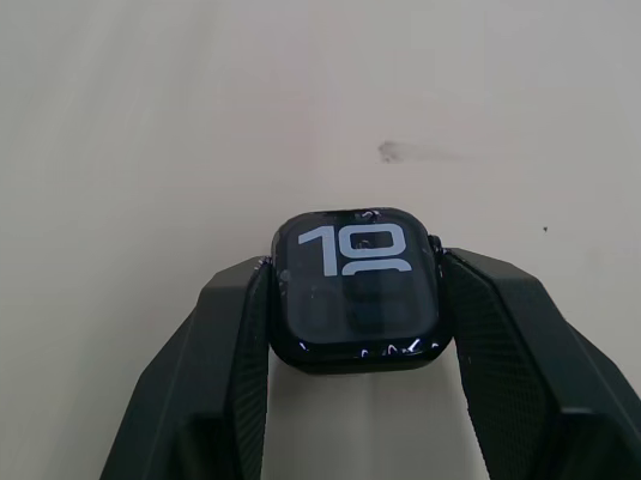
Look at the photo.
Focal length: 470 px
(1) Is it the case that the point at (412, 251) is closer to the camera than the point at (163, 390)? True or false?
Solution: False.
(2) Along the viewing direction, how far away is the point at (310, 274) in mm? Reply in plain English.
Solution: 96 mm or so.
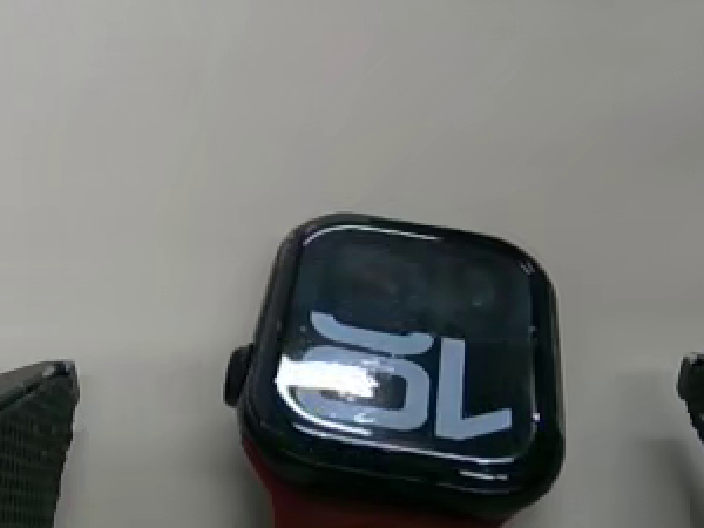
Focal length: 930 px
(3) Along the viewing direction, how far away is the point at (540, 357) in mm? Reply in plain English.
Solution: 97 mm or so.
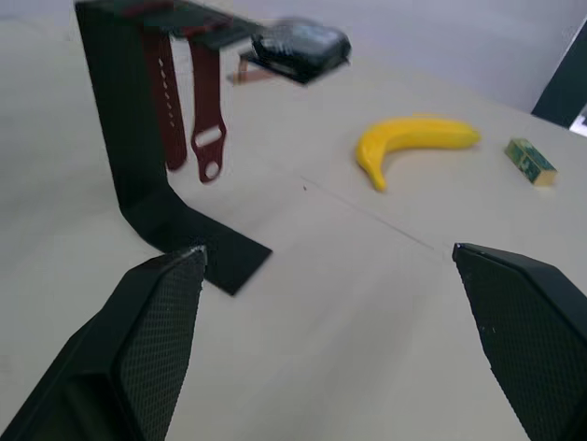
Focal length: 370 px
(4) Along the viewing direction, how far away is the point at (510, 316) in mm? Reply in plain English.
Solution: 77 mm or so.
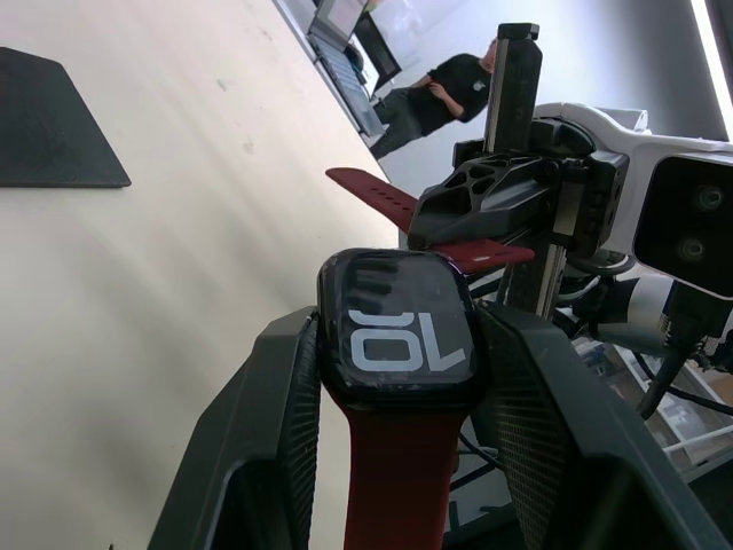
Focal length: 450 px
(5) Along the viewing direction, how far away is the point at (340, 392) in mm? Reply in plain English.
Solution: 81 mm or so.
